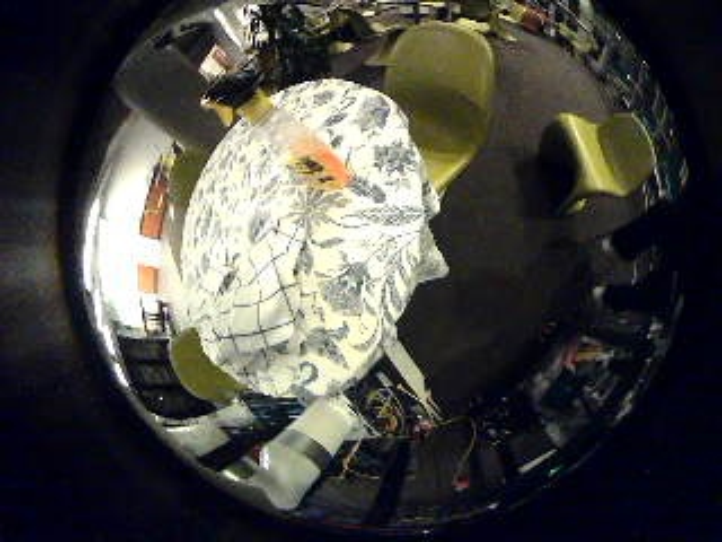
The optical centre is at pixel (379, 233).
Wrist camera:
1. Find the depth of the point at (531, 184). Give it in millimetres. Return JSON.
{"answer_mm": 994}
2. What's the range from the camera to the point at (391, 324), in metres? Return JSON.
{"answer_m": 0.226}
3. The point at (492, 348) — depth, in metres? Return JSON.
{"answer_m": 0.800}
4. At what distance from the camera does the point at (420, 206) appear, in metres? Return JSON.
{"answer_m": 0.258}
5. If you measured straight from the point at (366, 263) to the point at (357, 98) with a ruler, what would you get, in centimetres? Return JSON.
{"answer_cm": 37.9}
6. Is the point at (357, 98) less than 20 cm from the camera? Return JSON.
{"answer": false}
